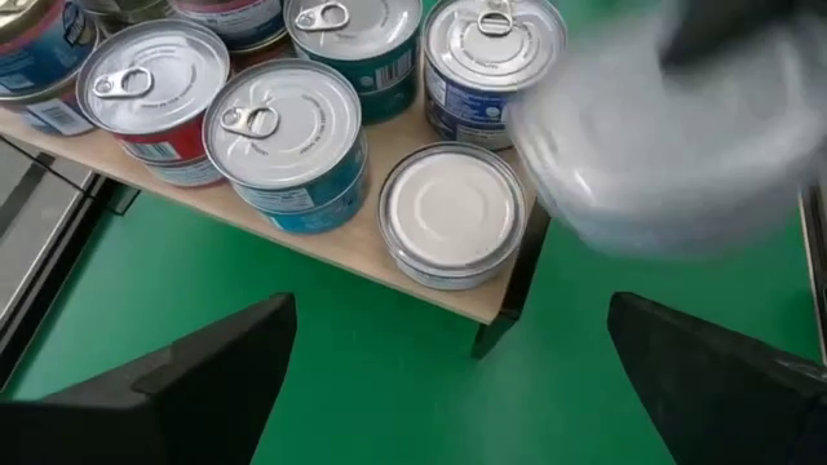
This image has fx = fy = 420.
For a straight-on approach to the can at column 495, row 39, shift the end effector 3.6 cm to the right and 8.1 cm up.
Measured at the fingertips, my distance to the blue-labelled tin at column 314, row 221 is 16.1 cm.
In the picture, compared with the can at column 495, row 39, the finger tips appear lower.
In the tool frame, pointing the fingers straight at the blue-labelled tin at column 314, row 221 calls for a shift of 7.2 cm to the left and 2.2 cm down.
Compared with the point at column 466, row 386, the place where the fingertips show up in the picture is higher.
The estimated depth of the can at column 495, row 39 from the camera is 24.9 cm.
